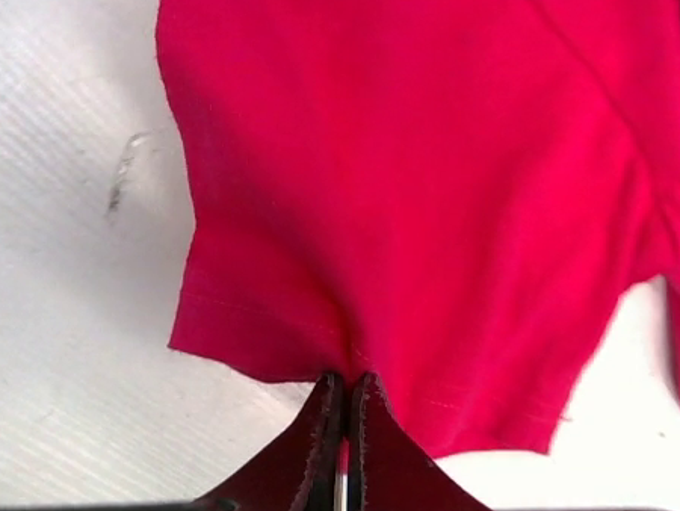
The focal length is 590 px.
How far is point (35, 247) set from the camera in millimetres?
169

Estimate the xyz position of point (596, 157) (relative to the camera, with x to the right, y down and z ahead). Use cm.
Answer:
(8.6, -3.3, 19.2)

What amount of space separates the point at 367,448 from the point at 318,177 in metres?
0.090

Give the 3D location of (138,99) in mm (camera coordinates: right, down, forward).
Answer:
(-53, -42, 163)

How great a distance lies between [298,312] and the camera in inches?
6.71

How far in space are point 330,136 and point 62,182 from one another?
0.073 m

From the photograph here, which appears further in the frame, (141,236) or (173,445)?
(173,445)

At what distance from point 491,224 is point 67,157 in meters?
0.125

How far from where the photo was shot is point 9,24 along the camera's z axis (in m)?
0.153

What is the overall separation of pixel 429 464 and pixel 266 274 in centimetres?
9.5

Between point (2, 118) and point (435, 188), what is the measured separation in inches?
4.72

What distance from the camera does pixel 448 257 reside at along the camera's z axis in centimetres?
18.9

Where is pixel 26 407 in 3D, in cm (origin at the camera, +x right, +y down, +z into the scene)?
(-9.4, 4.6, 18.1)

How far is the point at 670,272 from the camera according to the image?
210mm

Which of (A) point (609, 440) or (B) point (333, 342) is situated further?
(A) point (609, 440)

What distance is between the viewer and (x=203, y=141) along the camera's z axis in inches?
6.42

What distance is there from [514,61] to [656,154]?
6.3cm

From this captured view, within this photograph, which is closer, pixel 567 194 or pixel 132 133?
pixel 132 133

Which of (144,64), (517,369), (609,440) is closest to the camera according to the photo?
(144,64)

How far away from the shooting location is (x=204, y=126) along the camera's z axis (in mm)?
161

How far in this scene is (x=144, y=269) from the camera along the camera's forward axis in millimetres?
176

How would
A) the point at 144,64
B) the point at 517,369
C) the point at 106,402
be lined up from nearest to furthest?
the point at 144,64 < the point at 106,402 < the point at 517,369

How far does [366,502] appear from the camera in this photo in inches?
2.84
